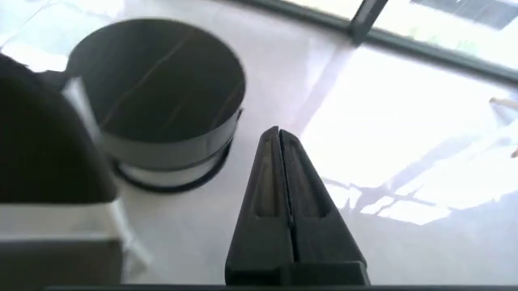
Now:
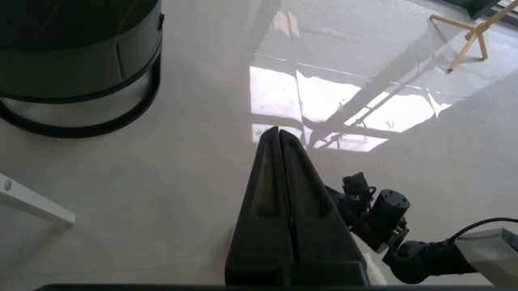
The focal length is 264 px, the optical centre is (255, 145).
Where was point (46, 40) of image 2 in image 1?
[165, 137]
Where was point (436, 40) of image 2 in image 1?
[497, 121]
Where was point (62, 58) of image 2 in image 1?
[172, 148]
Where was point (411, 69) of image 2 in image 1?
[468, 149]
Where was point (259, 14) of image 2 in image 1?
[317, 95]
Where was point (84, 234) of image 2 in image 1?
[155, 276]
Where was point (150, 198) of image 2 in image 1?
[210, 252]
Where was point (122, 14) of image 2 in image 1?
[215, 118]
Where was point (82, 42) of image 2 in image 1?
[187, 139]
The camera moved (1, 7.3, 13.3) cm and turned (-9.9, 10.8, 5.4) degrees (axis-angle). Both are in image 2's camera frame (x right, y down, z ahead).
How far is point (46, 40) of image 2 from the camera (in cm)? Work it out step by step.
In image 1: (165, 137)
Lens distortion: small
With the camera's turn undone = (165, 137) rotated by (9.9, -10.8, -5.4) degrees = (100, 100)
Disparity in y = 100 - 40 = 60 px
Pixels from centre = 100 - 145 = -45 px
Depth = (focal length * move down - pixels from centre * move ahead) / disparity = (264 * 7.3 - (-45) * 13.3) / 60 = (1927.2 - (-598.5)) / 60 = 2525.7 / 60 = 42.1 cm
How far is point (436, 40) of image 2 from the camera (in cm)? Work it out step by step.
In image 1: (497, 121)
Lens distortion: too large to triangulate
Depth ~ 140.8 cm
